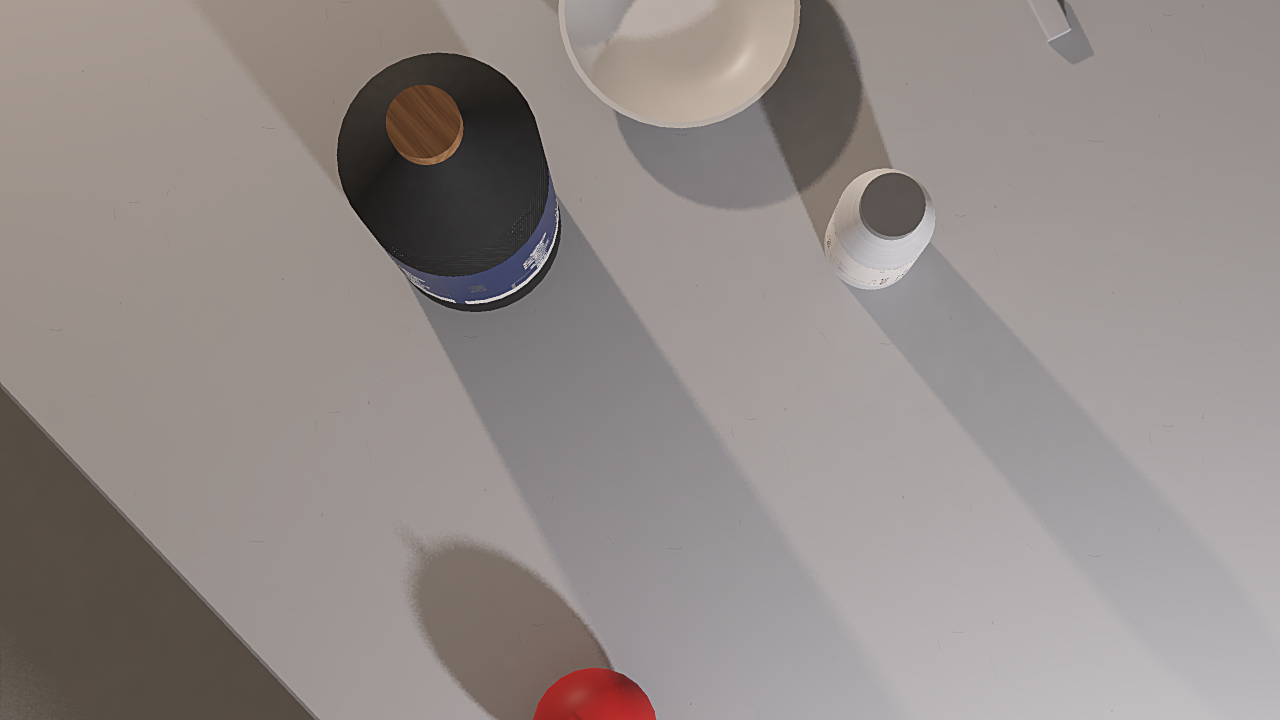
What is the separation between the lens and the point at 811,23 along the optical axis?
1.409 m

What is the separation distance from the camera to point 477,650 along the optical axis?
138.2cm

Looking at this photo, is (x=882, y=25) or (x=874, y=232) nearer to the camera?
(x=874, y=232)

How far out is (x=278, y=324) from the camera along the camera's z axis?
139.7 centimetres

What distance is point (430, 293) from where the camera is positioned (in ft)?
4.432

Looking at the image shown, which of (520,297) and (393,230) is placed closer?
(393,230)

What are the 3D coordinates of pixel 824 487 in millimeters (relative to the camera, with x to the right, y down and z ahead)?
(94, 65, 1388)

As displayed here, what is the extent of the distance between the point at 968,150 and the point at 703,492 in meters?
0.223

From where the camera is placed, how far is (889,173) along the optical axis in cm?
126.0

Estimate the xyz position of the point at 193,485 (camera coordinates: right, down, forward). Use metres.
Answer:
(-0.228, 0.064, 1.390)

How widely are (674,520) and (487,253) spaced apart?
0.806 feet

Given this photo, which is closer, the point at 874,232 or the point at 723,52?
the point at 874,232

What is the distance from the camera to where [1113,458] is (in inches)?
54.64

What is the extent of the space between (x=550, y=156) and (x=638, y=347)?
4.28 inches

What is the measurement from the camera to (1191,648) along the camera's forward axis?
1379 millimetres

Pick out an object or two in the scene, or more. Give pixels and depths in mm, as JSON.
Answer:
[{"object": "bottle", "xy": [452, 180], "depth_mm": 1124}]

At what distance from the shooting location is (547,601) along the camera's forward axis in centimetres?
138.4

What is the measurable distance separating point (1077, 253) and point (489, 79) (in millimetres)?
380
